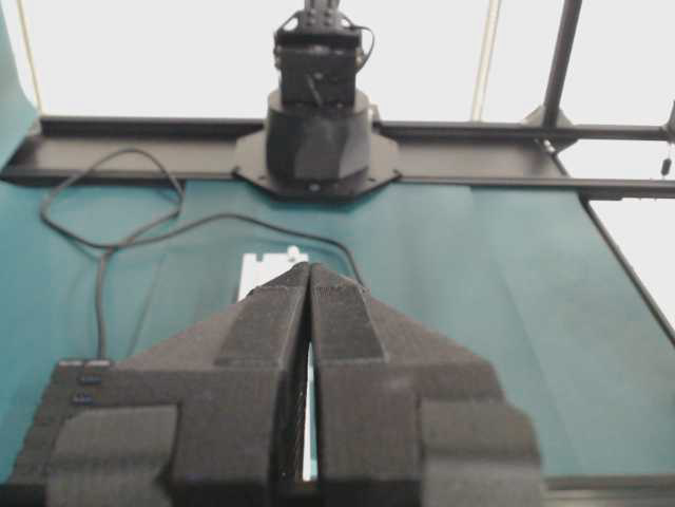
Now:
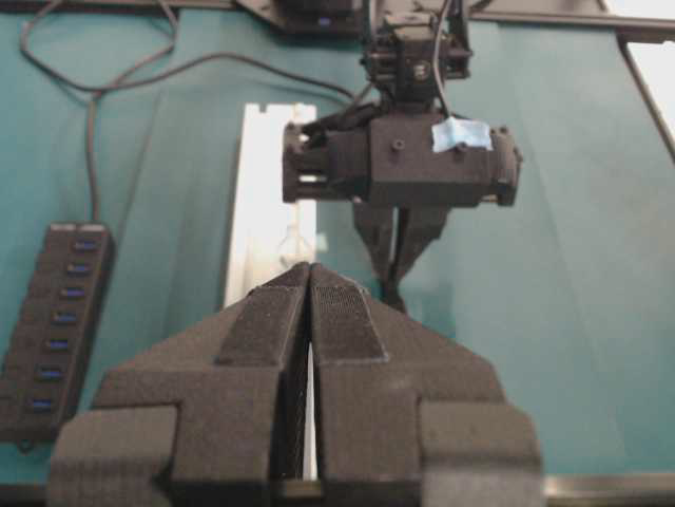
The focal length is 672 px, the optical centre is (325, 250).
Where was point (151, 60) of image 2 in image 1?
[158, 223]
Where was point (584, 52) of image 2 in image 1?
[550, 207]
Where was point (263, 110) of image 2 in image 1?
[259, 259]
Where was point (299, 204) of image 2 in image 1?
hidden
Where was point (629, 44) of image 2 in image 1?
[590, 201]
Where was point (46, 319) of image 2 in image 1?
[50, 445]
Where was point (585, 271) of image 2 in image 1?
[567, 395]
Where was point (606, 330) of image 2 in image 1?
[592, 447]
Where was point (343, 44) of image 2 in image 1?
[333, 206]
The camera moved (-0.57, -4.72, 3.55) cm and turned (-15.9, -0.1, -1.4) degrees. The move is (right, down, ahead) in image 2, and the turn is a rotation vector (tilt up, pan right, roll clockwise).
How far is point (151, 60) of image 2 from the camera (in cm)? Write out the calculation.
Match in image 1: (158, 223)
Lens distortion: small
With the camera's turn undone = (158, 223) rotated by (15.9, 0.1, 1.4) degrees = (154, 25)
Disparity in y = 25 − 60 = -35 px
Pixels from centre = 25 − 250 = -225 px
Depth = (focal length × move down − pixels from centre × move ahead) ÷ disparity = (672 × (-4.72) − (-225) × 3.55) ÷ (-35) = (-3171.84 − (-798.75)) ÷ (-35) = -2373.09 ÷ (-35) = 67.8 cm
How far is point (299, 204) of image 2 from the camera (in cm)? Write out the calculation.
Match in image 1: hidden, so can't triangulate
Estimated depth ≈ 52.0 cm
